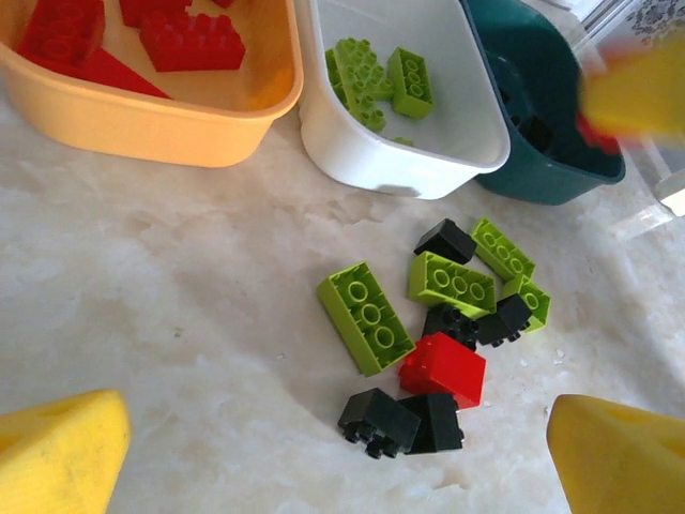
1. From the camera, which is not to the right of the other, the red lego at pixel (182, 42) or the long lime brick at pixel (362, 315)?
the red lego
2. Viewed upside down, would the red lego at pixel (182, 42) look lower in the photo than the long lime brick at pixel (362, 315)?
yes
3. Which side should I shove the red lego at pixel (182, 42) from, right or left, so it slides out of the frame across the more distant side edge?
left
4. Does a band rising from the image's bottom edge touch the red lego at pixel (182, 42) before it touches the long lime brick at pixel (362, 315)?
no
